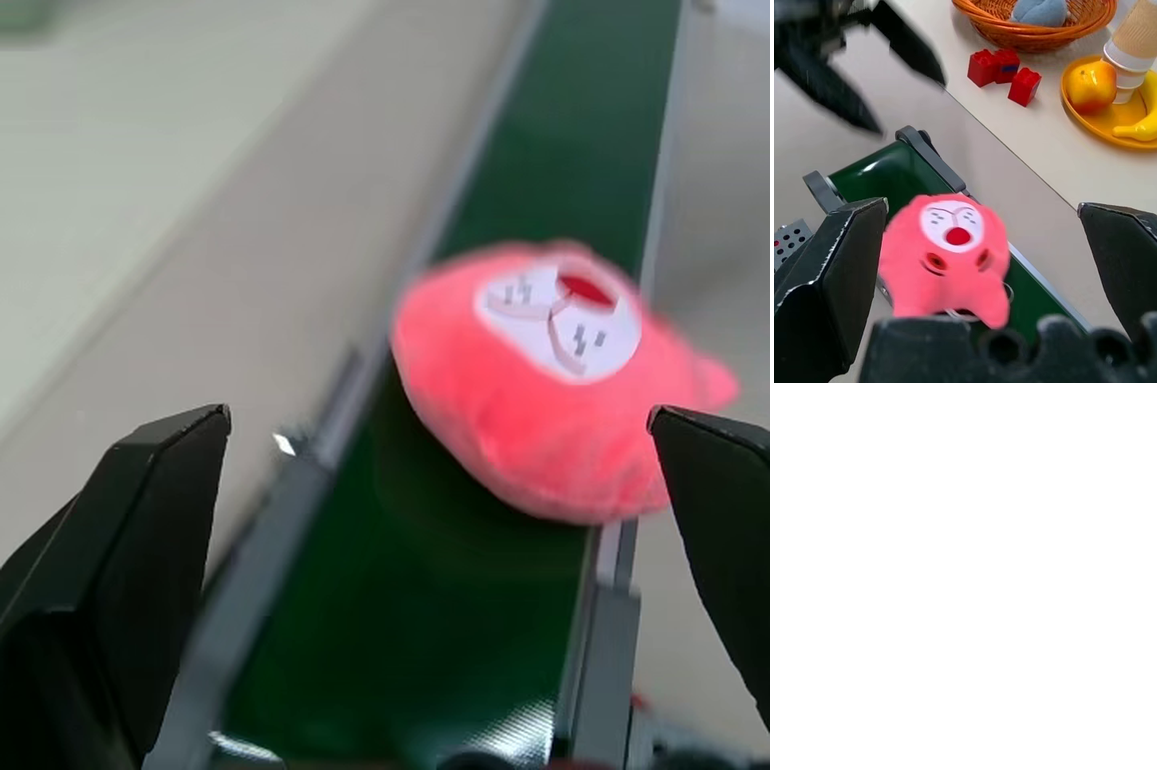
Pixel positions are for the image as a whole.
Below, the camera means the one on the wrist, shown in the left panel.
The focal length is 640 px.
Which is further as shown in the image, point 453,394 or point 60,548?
point 453,394

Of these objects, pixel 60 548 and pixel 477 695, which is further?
pixel 477 695

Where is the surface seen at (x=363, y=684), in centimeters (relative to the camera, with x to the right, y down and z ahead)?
(-0.5, 7.5, 15.7)

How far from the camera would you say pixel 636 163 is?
0.979 feet

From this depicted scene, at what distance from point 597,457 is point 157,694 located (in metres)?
0.120

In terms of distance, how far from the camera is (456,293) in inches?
7.03

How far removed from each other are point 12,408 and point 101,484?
0.711ft

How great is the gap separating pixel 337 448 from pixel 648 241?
16.8cm

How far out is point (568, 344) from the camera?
0.163m

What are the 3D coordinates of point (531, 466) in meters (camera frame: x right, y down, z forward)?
(0.037, 0.021, 0.161)

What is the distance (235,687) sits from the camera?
0.151 meters

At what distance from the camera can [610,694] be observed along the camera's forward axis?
162 millimetres

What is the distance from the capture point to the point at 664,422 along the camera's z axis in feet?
0.322

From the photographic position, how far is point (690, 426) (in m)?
0.091

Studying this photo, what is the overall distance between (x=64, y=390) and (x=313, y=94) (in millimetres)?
249

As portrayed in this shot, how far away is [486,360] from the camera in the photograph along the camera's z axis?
166mm

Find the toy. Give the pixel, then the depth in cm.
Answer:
[555, 377], 16.0 cm

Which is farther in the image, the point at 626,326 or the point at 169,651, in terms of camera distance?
the point at 626,326
